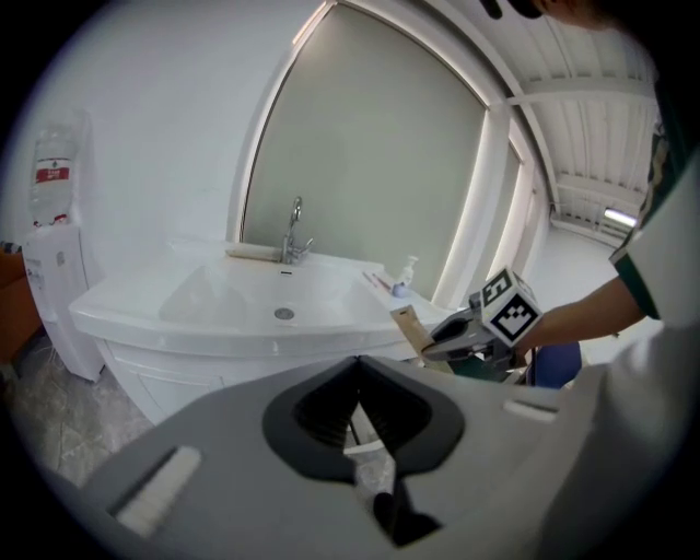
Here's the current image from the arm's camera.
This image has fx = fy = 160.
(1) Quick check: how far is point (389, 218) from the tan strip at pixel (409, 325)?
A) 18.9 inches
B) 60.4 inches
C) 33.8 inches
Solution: C)
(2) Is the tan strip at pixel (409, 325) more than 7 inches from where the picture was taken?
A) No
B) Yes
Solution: B)
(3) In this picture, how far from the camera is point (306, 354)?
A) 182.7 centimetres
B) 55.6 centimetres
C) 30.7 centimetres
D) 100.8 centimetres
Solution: C)
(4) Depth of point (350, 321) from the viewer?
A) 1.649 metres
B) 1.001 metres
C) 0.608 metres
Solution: C)
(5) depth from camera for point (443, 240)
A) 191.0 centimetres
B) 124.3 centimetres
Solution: B)
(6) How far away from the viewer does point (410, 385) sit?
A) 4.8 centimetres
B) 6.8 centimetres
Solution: B)
